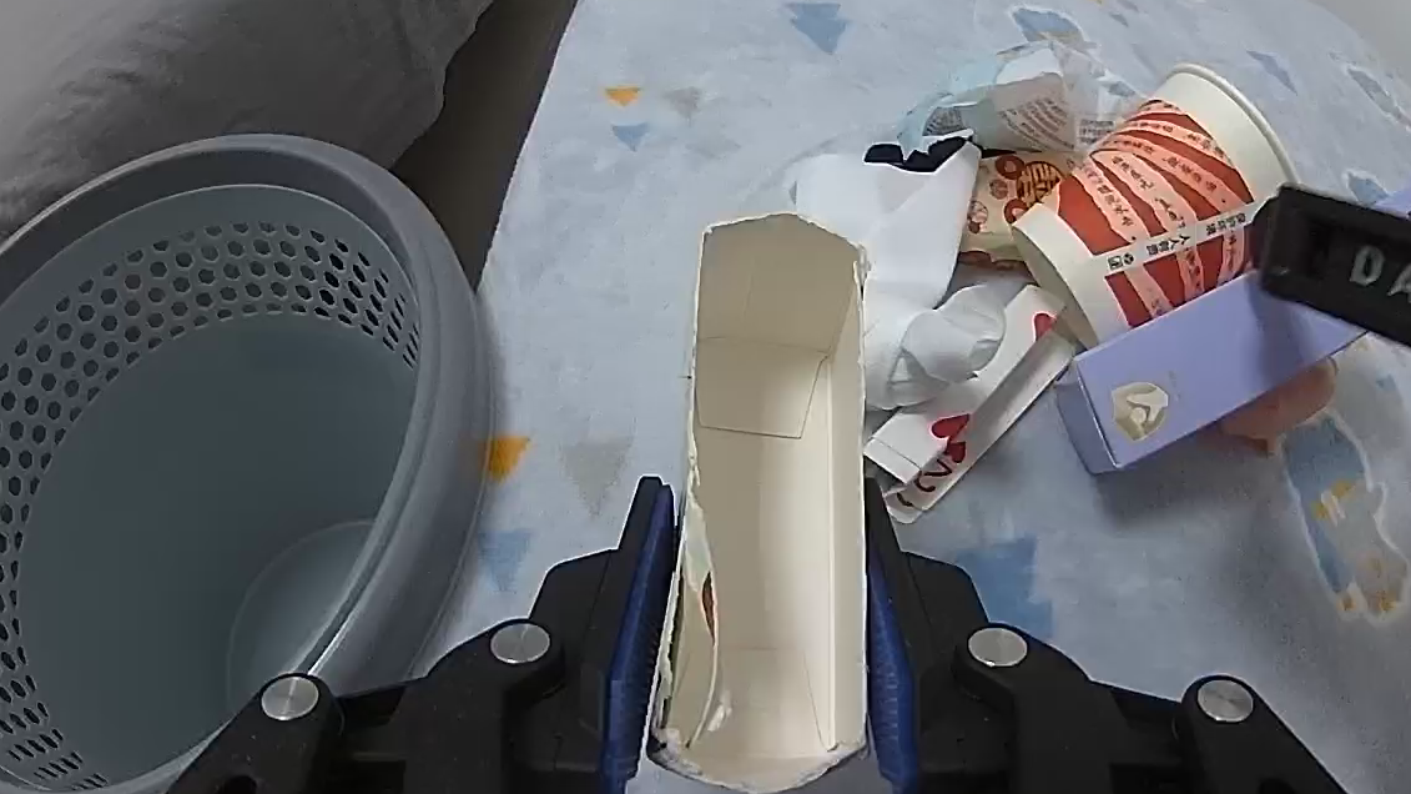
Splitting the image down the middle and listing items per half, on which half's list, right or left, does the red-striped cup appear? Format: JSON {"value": "right"}
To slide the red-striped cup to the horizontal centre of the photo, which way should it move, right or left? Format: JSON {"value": "left"}
